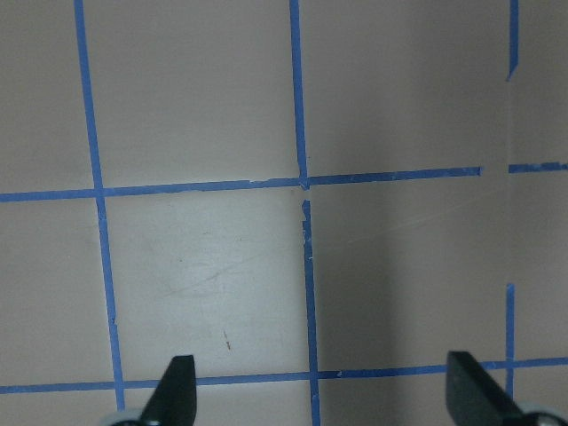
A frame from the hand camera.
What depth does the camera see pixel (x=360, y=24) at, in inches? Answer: around 17.8 inches
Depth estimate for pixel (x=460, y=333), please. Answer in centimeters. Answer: around 49.5 centimeters
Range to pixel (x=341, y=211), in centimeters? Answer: around 47.9 centimeters
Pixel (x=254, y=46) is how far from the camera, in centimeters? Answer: around 45.6 centimeters
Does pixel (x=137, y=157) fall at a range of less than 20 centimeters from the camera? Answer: no
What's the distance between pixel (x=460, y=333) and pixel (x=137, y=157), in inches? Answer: around 17.1 inches
